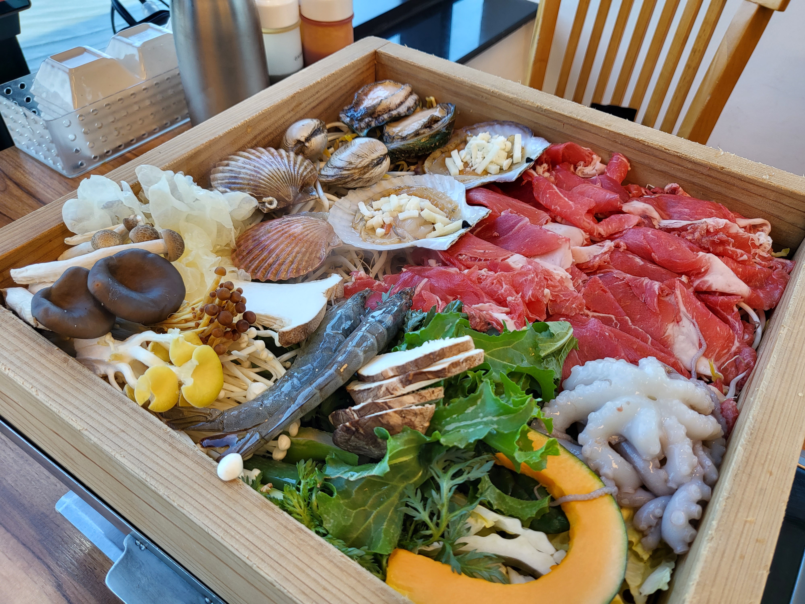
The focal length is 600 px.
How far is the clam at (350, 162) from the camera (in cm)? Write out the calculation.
Endpoints: (321, 182), (384, 144)
Real size ≈ 6.0 cm
Size in pixels = √((384 - 321)² + (182 - 144)²) = 74 px
Distance = focal length × real size / size in pixels = 600 × 6.0 / 74 = 48.6 cm
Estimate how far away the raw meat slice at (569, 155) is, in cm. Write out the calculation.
Endpoints: (538, 157), (596, 156)
Real size ≈ 4.8 cm
Size in pixels = √((596 - 538)² + (157 - 156)²) = 58 px
Distance = focal length × real size / size in pixels = 600 × 4.8 / 58 = 49.7 cm
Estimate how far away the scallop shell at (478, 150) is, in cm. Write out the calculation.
Endpoints: (423, 165), (549, 143)
Real size ≈ 10.5 cm
Size in pixels = √((549 - 423)² + (165 - 143)²) = 128 px
Distance = focal length × real size / size in pixels = 600 × 10.5 / 128 = 49.2 cm
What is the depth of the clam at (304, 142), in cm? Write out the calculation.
Endpoints: (282, 140), (327, 140)
Real size ≈ 3.8 cm
Size in pixels = 327 - 282 = 45 px
Distance = focal length × real size / size in pixels = 600 × 3.8 / 45 = 50.7 cm
